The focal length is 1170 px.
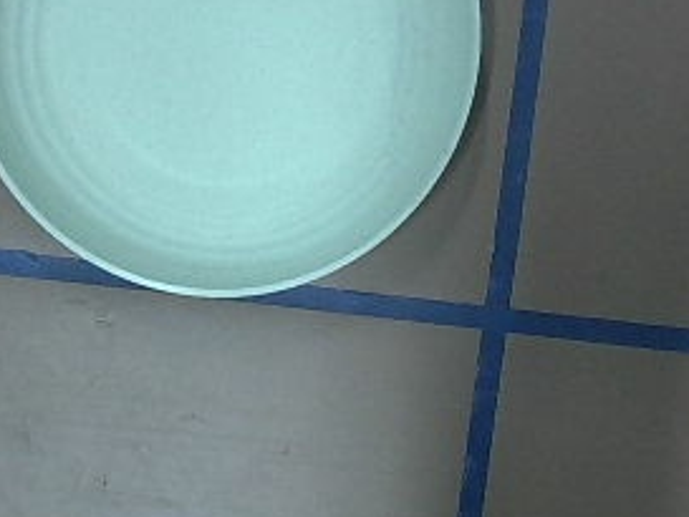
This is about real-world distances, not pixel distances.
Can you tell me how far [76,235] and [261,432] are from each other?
0.110 meters

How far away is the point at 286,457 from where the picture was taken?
19.05 inches

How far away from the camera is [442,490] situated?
1.581 ft

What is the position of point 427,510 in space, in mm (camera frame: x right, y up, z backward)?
(35, -106, -482)

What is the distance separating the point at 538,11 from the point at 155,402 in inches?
8.82

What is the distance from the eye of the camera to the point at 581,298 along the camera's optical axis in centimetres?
47.8

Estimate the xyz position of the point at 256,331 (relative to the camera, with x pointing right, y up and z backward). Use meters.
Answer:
(-0.037, -0.030, -0.483)

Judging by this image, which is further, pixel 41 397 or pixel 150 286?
pixel 41 397

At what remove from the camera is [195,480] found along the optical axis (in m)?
0.485

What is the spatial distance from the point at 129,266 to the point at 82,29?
0.322 ft

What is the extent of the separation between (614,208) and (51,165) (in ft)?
0.748

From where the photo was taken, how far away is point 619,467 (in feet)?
1.572

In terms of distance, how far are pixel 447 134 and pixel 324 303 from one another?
0.086 m

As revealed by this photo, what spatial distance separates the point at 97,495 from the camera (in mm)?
487

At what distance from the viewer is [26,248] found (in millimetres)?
485

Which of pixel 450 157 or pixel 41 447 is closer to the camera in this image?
pixel 450 157

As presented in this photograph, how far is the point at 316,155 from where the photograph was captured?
47.7 cm

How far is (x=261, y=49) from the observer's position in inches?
18.76

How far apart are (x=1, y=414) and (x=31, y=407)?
0.043 feet

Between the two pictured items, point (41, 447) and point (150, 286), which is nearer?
point (150, 286)

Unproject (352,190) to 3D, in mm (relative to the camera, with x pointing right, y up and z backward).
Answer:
(3, 27, -474)
